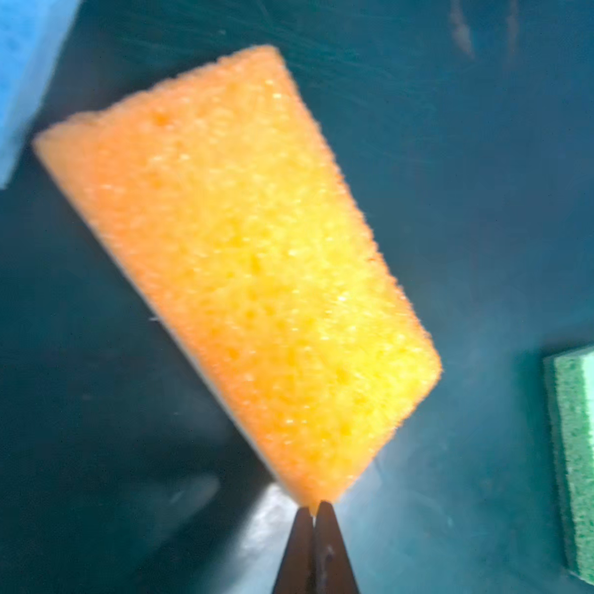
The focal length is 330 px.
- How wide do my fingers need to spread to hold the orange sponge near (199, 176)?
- It's about 6.8 cm across.
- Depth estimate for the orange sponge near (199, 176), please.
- Roughly 9.0 cm.
